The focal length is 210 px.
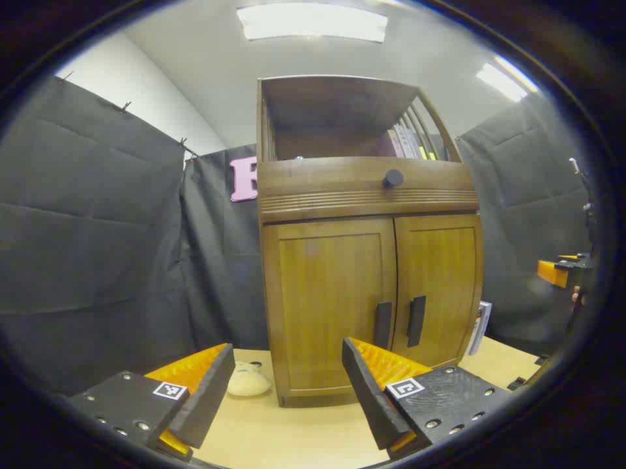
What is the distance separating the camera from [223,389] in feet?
0.263

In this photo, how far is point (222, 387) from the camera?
0.264 ft

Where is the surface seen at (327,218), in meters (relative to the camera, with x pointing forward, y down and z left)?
(0.374, -0.033, -0.027)

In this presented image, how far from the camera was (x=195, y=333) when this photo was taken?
3.107 ft

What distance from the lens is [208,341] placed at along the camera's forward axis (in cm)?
94.8

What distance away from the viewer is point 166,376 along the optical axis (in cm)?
5.9

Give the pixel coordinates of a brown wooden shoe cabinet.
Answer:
[366,196]

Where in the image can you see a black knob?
(392,178)

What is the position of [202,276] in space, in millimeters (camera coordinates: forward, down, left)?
(1004, 264, 598)

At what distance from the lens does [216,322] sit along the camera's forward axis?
0.978 metres

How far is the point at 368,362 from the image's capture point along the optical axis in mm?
94

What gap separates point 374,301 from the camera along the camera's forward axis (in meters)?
0.367

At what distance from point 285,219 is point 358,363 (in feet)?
0.994
